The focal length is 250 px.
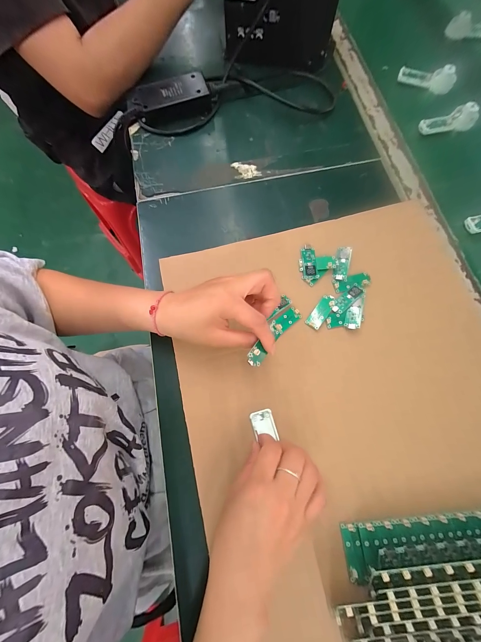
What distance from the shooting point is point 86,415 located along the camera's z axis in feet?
0.678

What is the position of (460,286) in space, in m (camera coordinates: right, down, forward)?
(0.300, -0.048, 0.337)

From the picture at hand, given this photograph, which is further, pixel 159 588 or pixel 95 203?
pixel 95 203

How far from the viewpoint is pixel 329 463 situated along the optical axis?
292 millimetres

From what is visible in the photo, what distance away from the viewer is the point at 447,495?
27.4cm

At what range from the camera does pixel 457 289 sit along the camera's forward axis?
1.105 feet

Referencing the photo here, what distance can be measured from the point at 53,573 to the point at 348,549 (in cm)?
25.7

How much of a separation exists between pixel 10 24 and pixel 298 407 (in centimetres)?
64.5

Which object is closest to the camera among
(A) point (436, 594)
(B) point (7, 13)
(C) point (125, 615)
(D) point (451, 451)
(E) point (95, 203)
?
(A) point (436, 594)

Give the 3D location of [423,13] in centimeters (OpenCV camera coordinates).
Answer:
(62.7, -105.6, 84.7)

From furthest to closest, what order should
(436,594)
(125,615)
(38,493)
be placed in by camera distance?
1. (125,615)
2. (436,594)
3. (38,493)

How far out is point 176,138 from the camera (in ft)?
1.350

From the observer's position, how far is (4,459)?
0.501 ft

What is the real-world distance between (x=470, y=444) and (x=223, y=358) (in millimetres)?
313

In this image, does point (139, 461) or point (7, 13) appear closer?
point (139, 461)

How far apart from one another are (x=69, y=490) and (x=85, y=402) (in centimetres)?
6.2

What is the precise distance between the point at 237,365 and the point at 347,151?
0.388 m

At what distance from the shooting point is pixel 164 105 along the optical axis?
0.396 meters

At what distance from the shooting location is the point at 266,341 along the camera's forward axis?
9.38 inches

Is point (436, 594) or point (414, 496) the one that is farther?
point (414, 496)

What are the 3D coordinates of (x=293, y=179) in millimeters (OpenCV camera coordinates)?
(85, -228, 399)

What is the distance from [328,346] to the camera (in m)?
0.325

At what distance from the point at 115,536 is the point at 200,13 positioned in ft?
2.698
